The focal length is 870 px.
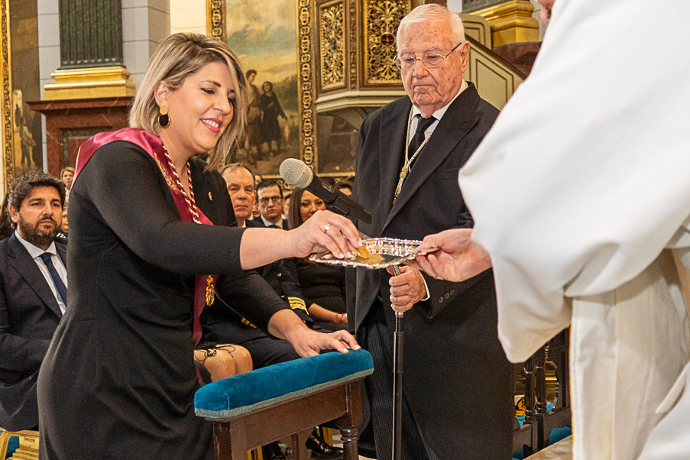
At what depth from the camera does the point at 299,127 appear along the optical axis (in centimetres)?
1180

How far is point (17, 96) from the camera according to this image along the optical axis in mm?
14176

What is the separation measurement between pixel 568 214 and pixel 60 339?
4.43 ft

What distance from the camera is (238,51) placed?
1231cm

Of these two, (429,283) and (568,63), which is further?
(429,283)

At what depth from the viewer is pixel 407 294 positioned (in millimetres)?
2221

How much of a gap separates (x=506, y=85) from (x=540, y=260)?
5257mm

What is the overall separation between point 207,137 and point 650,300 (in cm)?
120

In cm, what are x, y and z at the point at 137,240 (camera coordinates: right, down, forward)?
(-44, 2, 186)

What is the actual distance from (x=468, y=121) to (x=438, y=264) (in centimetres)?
70

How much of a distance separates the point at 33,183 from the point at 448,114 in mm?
2624

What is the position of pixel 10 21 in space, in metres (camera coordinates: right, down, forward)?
(-5.39, -3.38, 14.30)

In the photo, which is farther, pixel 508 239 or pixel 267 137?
pixel 267 137

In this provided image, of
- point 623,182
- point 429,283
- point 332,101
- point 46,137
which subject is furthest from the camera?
point 46,137

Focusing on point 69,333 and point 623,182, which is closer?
point 623,182

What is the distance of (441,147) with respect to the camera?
102 inches

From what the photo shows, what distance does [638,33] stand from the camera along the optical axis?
3.36 ft

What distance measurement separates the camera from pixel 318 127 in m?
11.6

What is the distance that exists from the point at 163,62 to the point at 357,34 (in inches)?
259

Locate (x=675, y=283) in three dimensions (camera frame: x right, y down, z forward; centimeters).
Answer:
(52, 8, 133)

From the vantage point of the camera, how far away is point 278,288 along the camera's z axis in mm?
5051

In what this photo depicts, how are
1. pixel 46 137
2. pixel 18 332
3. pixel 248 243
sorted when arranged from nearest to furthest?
pixel 248 243
pixel 18 332
pixel 46 137

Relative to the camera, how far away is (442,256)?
207cm
